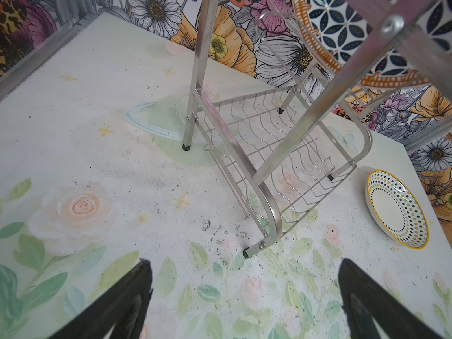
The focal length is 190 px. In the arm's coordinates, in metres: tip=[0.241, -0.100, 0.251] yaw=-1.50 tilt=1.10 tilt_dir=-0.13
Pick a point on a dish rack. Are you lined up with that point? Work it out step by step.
Dish rack: pixel (263, 130)
Going straight down, the gripper lands at: (183, 293)
Offset right in the picture ~ 0.148 m
Offset up in the picture ~ 0.344 m
Picture right, in the arm's axes = (cos(yaw), sin(yaw)) = (cos(-1.50), sin(-1.50)) = (0.071, -0.997)
Picture up, in the arm's axes = (-sin(yaw), cos(yaw)) = (0.997, 0.071)
Move = offset right * picture right + offset up * picture up = 0.148 * (0.071, -0.997) + 0.344 * (0.997, 0.071) = (0.353, -0.123) m
New position = tip + move = (0.241, -0.100) + (0.353, -0.123) = (0.594, -0.223) m
Distance to move = sqrt(0.353**2 + (-0.123)**2) = 0.374 m
Lined up (within 0.02 m)? 0.374 >= 0.02, so no
